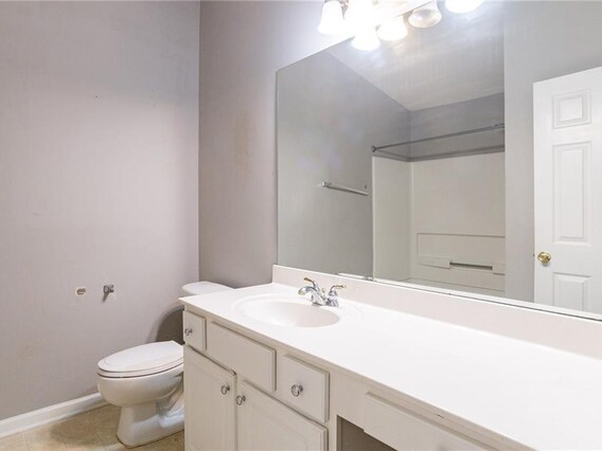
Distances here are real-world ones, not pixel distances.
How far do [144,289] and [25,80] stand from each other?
4.28 ft

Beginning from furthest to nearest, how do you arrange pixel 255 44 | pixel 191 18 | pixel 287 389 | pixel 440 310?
pixel 191 18, pixel 255 44, pixel 440 310, pixel 287 389

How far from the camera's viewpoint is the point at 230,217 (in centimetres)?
211

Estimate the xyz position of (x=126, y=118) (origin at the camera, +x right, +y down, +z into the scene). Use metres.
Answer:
(-1.06, -0.65, 2.06)

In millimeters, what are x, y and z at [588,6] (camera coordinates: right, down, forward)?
(736, -561, 920)

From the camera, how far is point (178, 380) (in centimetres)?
168

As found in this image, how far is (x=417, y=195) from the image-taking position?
129cm

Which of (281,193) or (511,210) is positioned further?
(281,193)

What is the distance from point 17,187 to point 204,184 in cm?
101

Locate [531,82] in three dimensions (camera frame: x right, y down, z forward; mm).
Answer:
(656, -409, 1016)

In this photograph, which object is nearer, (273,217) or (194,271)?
(273,217)

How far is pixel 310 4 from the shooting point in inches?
63.4

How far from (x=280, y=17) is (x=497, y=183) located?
4.46 ft

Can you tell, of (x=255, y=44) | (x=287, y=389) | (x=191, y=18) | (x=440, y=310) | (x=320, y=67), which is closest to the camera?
(x=287, y=389)

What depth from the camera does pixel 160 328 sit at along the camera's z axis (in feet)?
7.37

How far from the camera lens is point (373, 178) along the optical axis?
4.79 feet

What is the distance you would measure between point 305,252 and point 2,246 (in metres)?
1.53

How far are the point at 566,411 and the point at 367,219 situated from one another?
96cm

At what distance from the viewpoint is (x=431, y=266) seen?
49.0 inches

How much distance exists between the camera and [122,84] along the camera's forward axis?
2.04m

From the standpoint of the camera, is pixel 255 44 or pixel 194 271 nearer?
pixel 255 44

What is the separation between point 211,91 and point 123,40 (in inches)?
22.5

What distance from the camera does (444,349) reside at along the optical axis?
903mm
